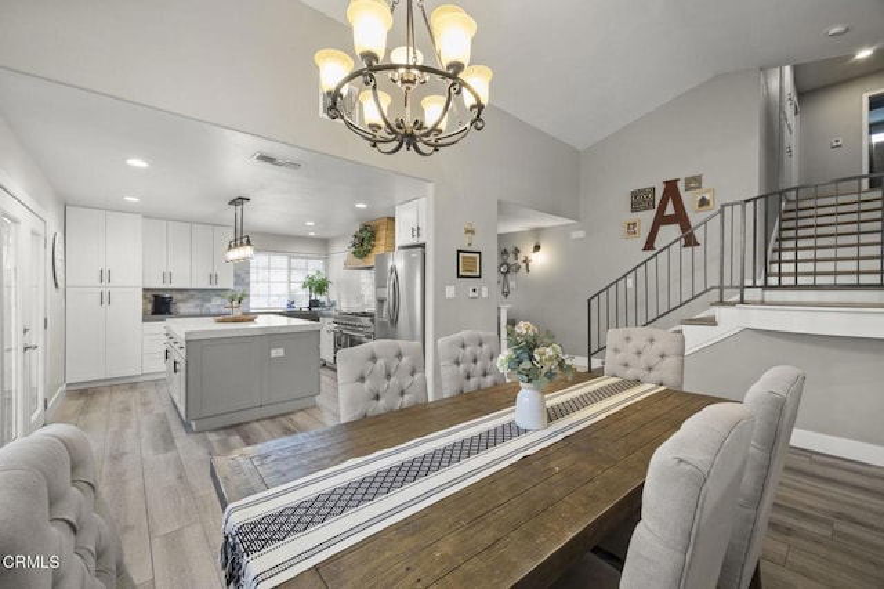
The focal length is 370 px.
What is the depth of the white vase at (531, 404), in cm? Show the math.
Opposite edges: (531, 384), (531, 430)
True size ≈ 19.1 cm
Apparent size = 430 − 384 = 46 px
Depth = focal length × true size / apparent size = 370 × 19.1 / 46 = 153.6 cm
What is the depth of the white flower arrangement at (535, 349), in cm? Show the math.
Opposite edges: (497, 365), (572, 365)
True size ≈ 30.5 cm
Apparent size = 572 − 497 = 75 px
Depth = focal length × true size / apparent size = 370 × 30.5 / 75 = 150.5 cm
